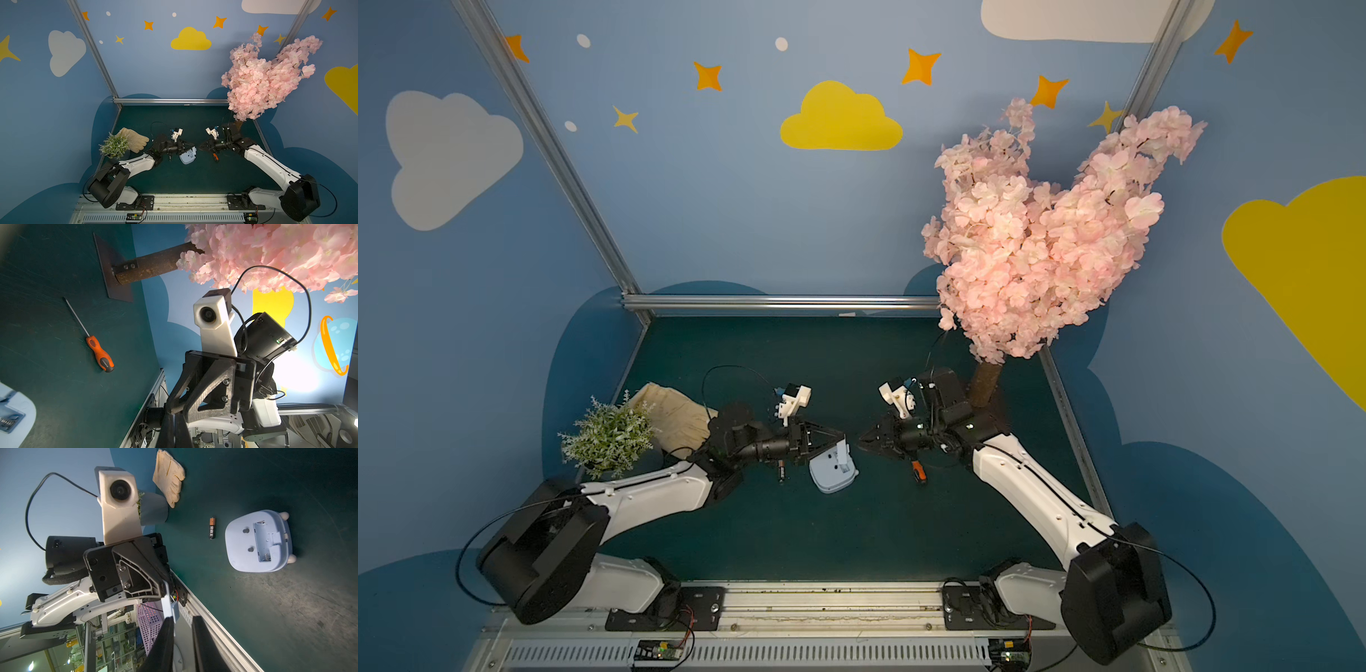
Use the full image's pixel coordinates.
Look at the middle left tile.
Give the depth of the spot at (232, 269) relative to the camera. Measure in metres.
about 0.280 m
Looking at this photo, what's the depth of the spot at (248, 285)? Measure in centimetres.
about 27.0 cm
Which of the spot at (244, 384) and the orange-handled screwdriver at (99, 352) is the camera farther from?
the orange-handled screwdriver at (99, 352)
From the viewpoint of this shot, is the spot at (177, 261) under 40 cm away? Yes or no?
yes
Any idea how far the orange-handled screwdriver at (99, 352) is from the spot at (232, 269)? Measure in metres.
about 0.333 m
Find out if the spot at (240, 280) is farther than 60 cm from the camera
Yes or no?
no
